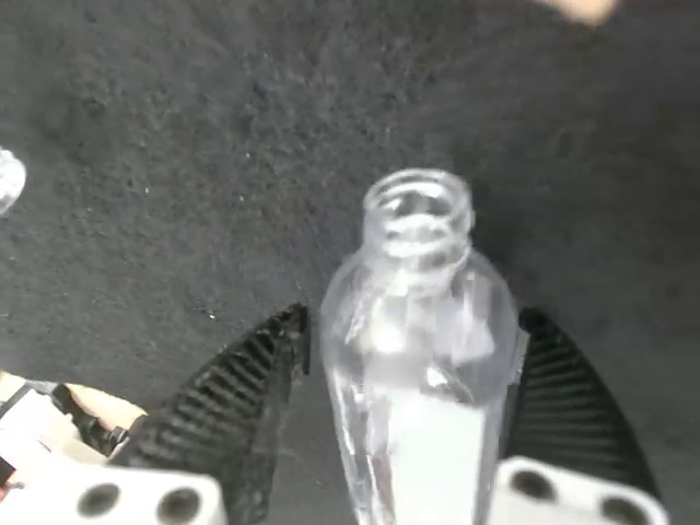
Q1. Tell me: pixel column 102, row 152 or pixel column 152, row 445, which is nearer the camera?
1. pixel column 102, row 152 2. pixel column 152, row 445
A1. 2.

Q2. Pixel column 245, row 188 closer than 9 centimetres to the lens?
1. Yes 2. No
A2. 2.

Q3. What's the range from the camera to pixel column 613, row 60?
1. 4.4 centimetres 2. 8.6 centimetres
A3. 2.

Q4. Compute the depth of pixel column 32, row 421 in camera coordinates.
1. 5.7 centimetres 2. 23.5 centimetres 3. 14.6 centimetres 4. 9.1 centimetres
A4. 2.

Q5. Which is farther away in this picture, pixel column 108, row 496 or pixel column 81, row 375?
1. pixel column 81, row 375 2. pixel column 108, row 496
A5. 1.

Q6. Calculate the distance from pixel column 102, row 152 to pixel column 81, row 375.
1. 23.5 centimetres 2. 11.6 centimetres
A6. 2.

